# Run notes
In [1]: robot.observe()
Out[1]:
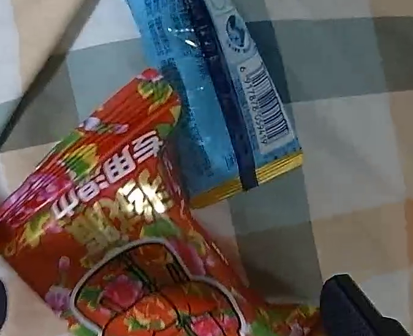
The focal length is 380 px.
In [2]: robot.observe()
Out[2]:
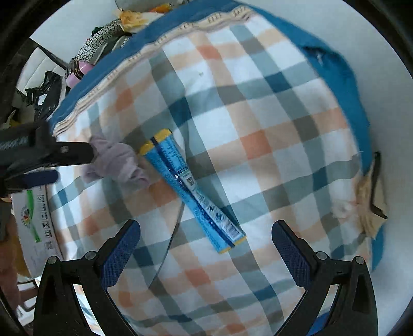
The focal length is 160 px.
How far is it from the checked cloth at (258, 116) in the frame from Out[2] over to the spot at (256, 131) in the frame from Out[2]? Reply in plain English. Measured point to point, the checked cloth at (258, 116) in the frame from Out[2] and the spot at (256, 131) in the frame from Out[2] are 1.9 centimeters apart.
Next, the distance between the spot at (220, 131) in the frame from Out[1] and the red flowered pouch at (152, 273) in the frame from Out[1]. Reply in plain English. Going straight from the spot at (220, 131) in the frame from Out[1] to the red flowered pouch at (152, 273) in the frame from Out[1] covers 5.1 centimeters.
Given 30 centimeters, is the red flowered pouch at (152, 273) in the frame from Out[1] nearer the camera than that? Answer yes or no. yes
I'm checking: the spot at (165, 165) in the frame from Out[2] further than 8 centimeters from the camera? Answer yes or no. yes
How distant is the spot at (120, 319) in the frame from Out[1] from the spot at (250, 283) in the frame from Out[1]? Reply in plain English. The distance from the spot at (250, 283) in the frame from Out[1] to the spot at (120, 319) in the frame from Out[1] is 4.9 centimeters.
